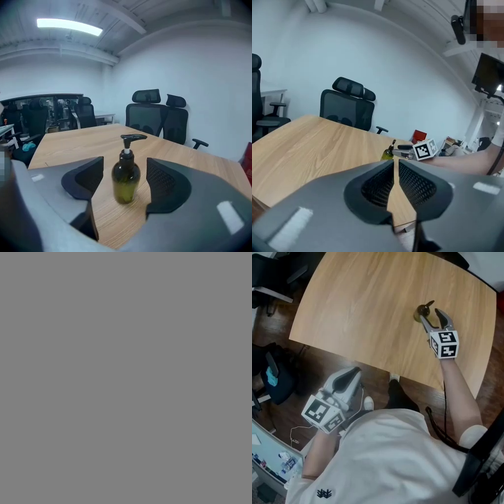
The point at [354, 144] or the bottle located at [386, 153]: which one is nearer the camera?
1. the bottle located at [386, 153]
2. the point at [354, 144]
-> 1
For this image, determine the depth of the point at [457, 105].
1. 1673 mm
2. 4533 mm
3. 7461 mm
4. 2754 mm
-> 1
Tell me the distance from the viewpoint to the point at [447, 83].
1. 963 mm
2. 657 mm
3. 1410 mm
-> 3
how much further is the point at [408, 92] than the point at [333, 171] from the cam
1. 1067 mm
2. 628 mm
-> 1
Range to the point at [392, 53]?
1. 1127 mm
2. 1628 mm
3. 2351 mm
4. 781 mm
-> 1
